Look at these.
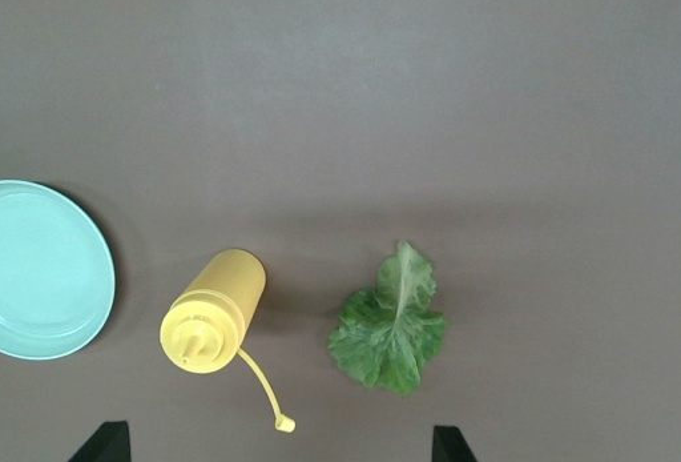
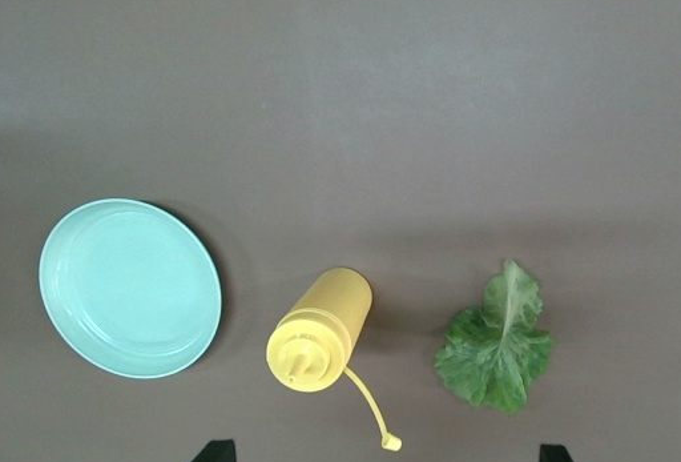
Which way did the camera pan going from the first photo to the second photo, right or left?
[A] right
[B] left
B
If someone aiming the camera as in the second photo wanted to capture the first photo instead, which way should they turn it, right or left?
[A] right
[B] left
A
